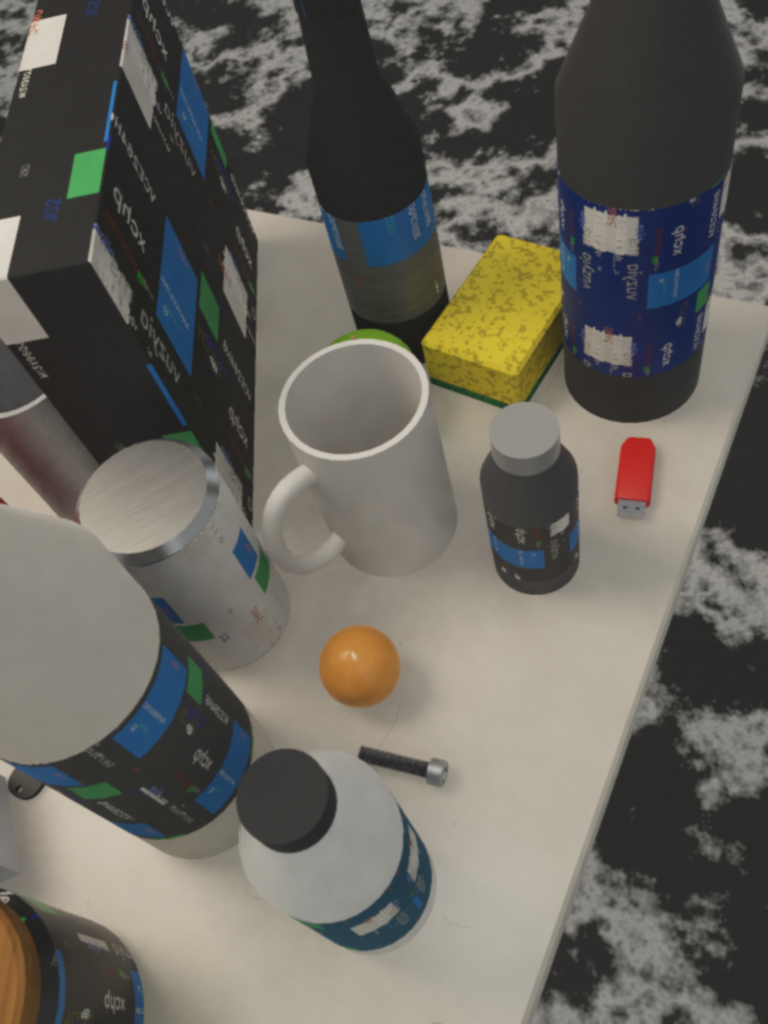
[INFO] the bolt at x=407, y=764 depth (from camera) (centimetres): 43.0
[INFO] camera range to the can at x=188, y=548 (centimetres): 38.9
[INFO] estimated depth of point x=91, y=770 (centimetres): 32.3
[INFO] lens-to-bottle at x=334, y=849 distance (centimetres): 30.3
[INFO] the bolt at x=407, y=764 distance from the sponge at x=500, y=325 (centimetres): 24.9
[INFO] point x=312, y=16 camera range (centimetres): 40.2
